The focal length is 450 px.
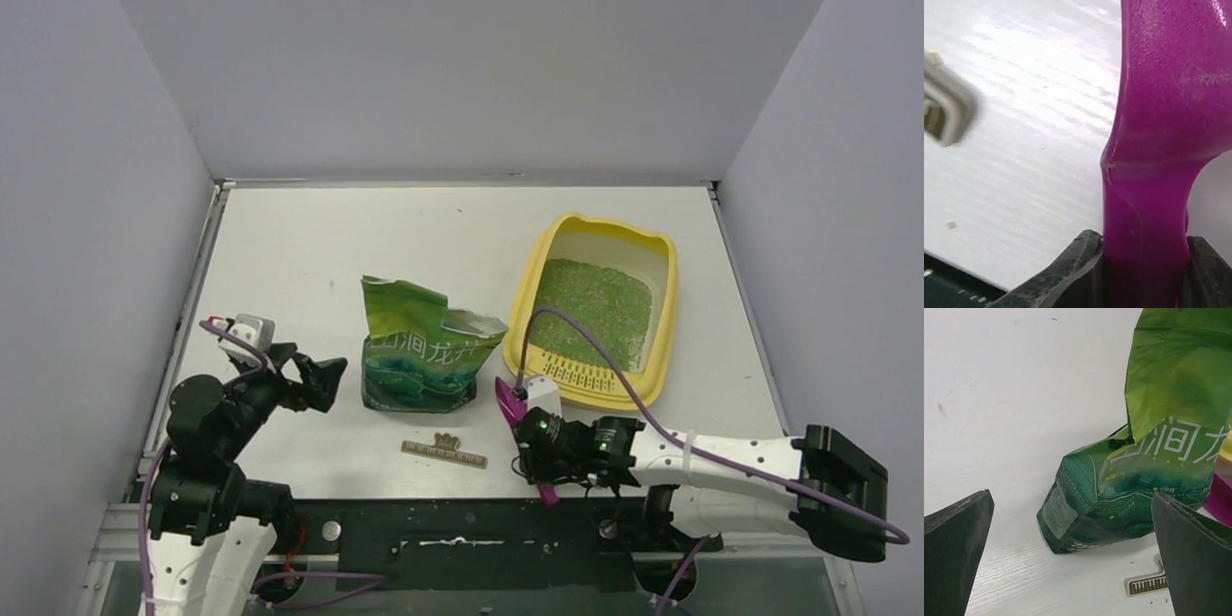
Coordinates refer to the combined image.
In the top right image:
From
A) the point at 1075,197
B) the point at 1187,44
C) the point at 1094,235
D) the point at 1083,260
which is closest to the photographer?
the point at 1187,44

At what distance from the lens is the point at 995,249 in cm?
17.8

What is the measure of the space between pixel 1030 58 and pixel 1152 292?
0.085m

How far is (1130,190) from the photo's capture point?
108 millimetres

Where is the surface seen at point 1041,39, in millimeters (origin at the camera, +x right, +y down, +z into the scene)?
(-11, -36, 152)

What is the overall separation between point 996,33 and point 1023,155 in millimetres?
41

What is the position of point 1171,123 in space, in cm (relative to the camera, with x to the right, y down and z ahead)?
(1.9, -0.6, 8.9)

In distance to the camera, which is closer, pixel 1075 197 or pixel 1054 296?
pixel 1054 296

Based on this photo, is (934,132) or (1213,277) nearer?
(1213,277)

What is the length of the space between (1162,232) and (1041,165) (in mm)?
63

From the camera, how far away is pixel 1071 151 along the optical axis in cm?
15.9

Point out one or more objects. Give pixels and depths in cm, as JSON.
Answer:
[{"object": "scoop bowl", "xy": [1214, 55], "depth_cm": 8.2}, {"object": "handle", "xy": [1145, 247], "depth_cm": 11.4}]

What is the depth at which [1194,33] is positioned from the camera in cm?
8.1

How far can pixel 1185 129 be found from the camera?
9.0 cm

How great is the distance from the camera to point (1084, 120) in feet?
0.507

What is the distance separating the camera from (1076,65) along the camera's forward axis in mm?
150

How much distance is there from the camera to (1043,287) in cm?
9.5
